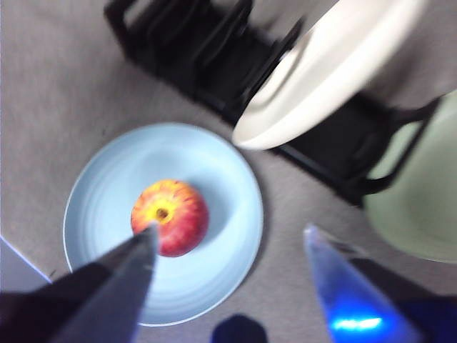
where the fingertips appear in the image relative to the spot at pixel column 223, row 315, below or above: above
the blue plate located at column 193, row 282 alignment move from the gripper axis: 4 cm left, 15 cm down
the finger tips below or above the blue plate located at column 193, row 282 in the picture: above
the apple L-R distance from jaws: 6 cm left
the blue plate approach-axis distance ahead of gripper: 14 cm
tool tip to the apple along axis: 14 cm
